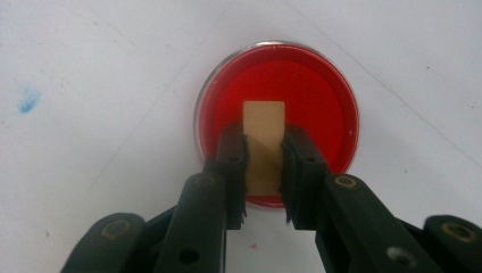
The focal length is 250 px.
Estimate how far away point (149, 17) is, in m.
0.121
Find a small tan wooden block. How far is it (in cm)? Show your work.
Location: (263, 113)
Endpoints: (264, 101), (264, 195)
Size in pixels = 195 - 101 = 94 px
Actual size ≈ 3.5 cm
Depth = focal length × actual size / size in pixels = 250 × 3.5 / 94 = 9.3 cm
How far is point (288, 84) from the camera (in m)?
0.119
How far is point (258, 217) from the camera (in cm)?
13.1
